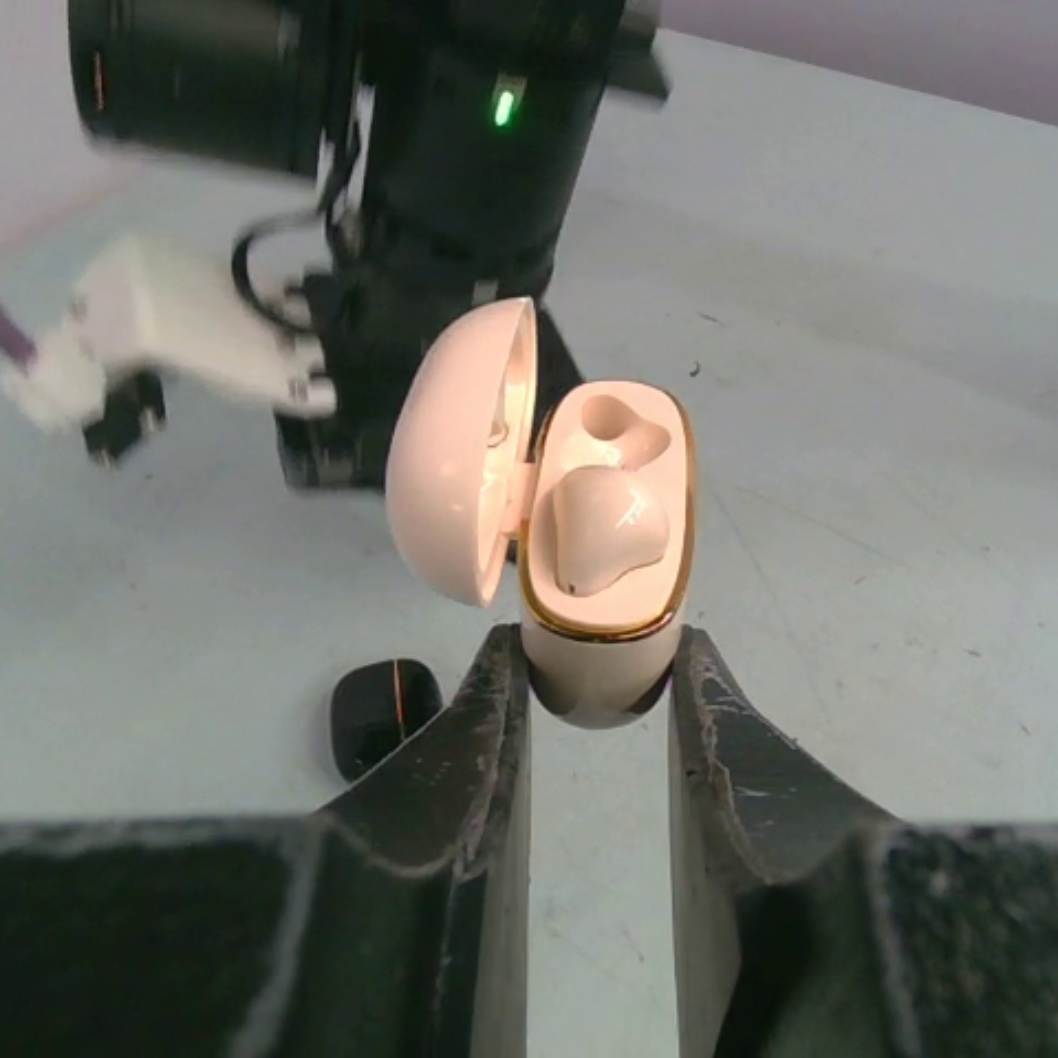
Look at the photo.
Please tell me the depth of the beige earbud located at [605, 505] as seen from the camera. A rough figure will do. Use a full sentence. The z-distance from the camera to the beige earbud located at [605, 505] is 12 cm.
